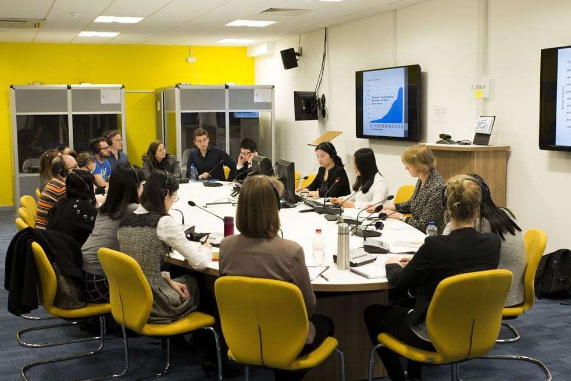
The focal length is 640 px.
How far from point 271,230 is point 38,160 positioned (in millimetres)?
7498

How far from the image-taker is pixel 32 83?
10.0 m

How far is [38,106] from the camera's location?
9.42 meters

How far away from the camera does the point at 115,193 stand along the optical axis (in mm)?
3753

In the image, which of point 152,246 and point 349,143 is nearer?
point 152,246

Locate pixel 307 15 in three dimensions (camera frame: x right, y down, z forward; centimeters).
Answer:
(28, -219, 806)

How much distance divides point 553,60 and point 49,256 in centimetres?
419

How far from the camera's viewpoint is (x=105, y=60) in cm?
1094

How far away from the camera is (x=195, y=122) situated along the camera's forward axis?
10081 millimetres

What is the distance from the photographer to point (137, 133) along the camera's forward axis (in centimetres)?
1128

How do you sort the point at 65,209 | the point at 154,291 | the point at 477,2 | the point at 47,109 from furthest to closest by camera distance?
the point at 47,109 > the point at 477,2 > the point at 65,209 > the point at 154,291

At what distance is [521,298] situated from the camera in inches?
141

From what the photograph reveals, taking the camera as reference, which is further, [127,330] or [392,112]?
[392,112]

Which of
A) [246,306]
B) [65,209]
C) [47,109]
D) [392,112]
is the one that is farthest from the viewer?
[47,109]

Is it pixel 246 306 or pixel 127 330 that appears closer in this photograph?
pixel 246 306

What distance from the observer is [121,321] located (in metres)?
3.39

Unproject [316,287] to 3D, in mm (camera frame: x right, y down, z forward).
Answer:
(147, 469, 3107)

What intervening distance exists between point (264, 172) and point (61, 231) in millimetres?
2087

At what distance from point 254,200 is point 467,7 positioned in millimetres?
4461

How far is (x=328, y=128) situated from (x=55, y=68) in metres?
4.77

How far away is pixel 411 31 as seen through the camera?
24.3ft

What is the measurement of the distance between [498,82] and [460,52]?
0.68m

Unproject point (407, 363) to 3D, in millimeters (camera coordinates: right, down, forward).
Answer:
(666, 944, 3518)
